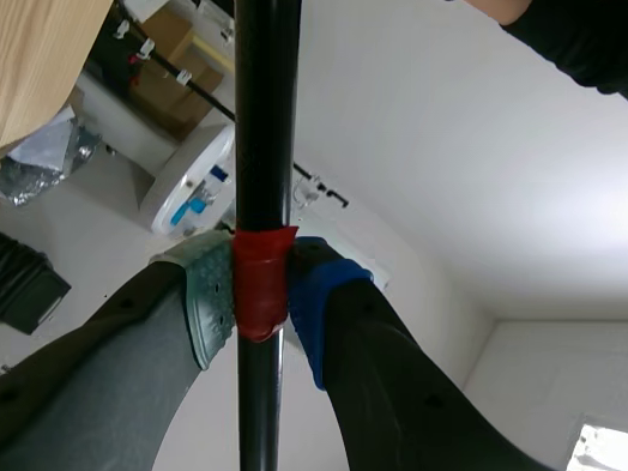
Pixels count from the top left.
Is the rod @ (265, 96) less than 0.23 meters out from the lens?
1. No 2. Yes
2
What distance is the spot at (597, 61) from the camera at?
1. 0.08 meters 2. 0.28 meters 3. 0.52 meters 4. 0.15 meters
3
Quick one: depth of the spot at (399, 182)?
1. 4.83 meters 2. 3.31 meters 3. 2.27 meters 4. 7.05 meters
3
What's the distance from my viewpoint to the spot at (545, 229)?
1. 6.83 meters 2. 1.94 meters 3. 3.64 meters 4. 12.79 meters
2
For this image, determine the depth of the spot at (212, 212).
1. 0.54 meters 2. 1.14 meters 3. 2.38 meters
3
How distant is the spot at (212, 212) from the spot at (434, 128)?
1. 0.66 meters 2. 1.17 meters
2
